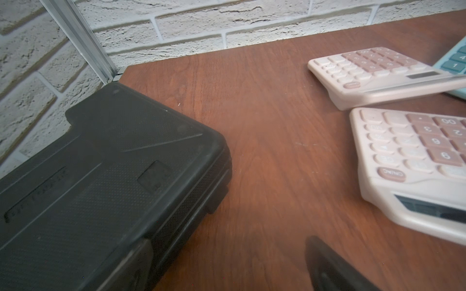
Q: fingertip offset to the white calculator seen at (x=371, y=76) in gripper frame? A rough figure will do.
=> right by 179 mm, up by 73 mm, forward by 161 mm
